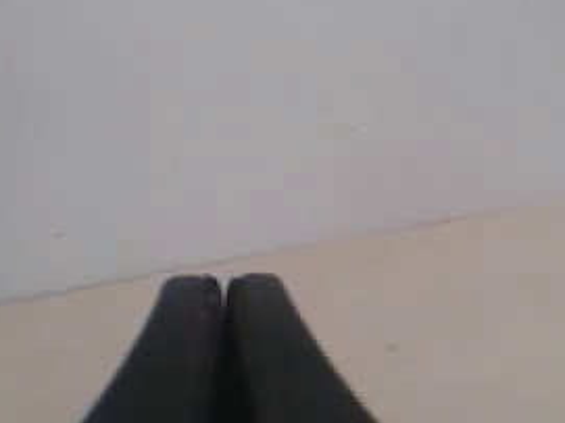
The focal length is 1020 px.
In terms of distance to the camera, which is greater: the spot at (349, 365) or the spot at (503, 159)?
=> the spot at (503, 159)
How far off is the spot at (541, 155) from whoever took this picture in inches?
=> roughly 29.0 inches
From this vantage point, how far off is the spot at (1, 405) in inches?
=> roughly 24.2 inches
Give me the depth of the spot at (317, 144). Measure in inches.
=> roughly 28.0 inches
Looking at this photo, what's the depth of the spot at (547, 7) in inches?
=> roughly 27.0 inches
